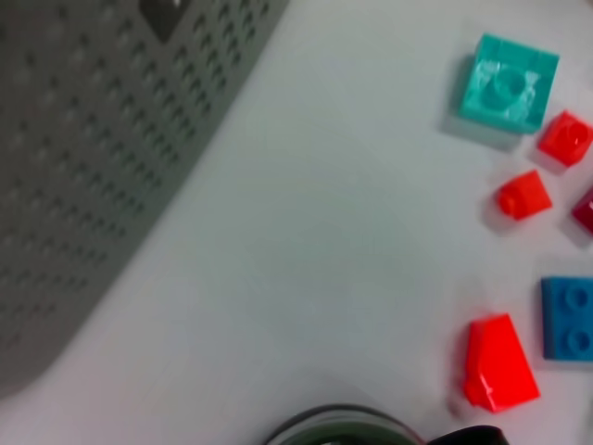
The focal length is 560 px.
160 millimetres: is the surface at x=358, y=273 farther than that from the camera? Yes.
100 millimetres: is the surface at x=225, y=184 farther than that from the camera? Yes.
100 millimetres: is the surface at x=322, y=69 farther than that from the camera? Yes.
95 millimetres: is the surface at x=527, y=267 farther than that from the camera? Yes.
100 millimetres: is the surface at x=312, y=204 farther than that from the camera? Yes.
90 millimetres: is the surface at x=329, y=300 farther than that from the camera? Yes.
